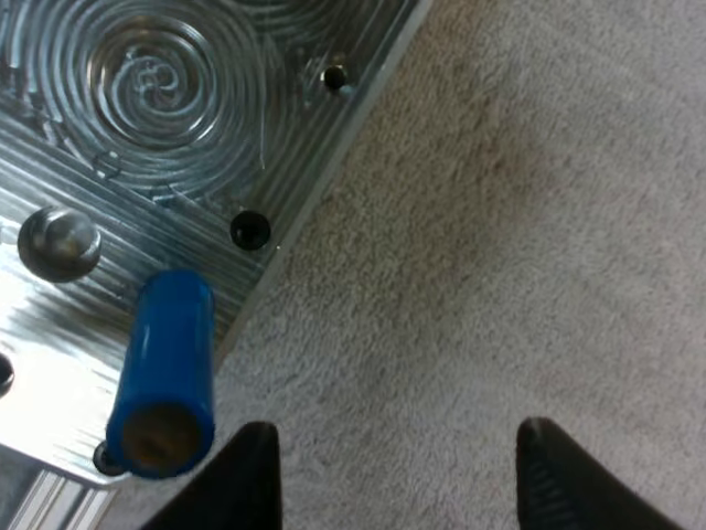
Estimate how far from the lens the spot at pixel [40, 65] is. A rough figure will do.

16 centimeters

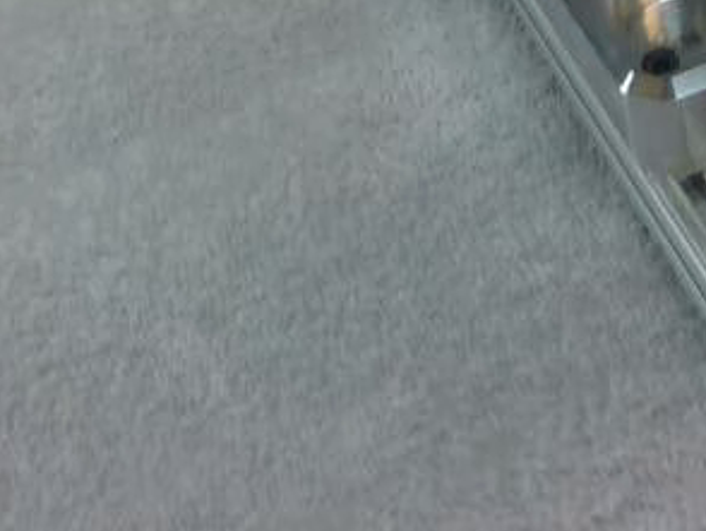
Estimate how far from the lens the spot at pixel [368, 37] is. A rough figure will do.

52 centimeters

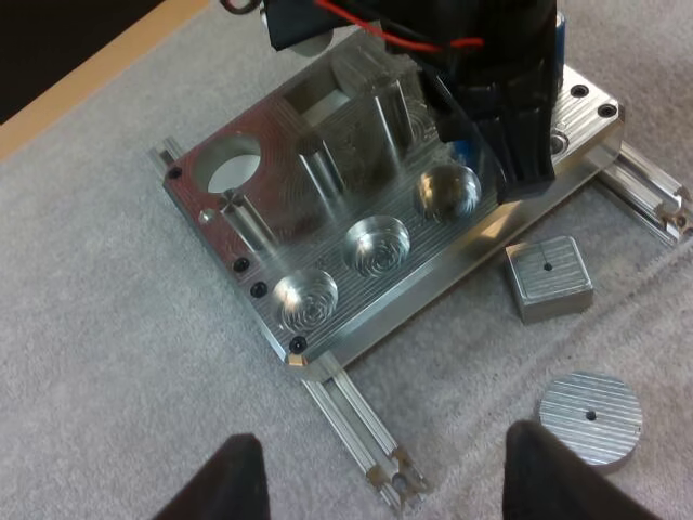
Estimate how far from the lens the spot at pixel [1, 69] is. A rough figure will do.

61 centimeters

